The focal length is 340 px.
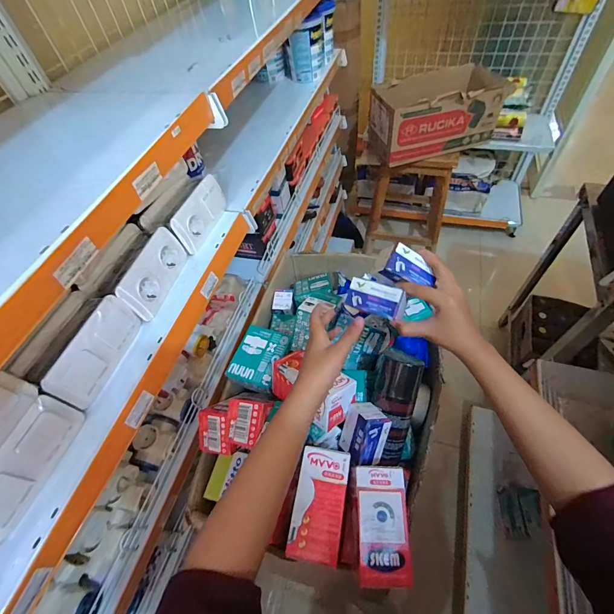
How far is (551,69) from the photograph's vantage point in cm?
182.6

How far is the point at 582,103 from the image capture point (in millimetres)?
2083

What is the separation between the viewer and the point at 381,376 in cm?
52.5

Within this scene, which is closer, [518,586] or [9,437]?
[9,437]

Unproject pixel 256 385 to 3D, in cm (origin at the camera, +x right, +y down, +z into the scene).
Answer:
(-8.4, 13.1, 56.6)

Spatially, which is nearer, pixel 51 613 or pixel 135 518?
pixel 51 613

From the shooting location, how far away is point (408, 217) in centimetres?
217.2

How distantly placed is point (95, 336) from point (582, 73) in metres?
2.75

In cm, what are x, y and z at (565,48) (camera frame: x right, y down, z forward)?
(132.3, -132.0, 173.8)

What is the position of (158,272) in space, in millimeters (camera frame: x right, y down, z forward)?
(-247, -58, 566)

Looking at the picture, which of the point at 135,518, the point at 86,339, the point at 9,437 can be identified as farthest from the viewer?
the point at 135,518

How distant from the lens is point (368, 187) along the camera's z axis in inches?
82.10

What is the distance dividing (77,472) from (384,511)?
0.40 m

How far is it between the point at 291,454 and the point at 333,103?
4.573 ft

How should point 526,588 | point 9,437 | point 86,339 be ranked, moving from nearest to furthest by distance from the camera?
1. point 9,437
2. point 86,339
3. point 526,588

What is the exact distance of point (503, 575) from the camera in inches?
41.79

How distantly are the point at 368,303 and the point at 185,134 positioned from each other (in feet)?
1.15

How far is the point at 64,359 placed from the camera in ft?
1.45

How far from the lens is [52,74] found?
0.65 meters

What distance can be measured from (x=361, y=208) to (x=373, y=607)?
2004 mm

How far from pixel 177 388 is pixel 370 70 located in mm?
2175

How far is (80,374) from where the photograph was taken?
456 mm

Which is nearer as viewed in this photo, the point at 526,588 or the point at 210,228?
the point at 210,228
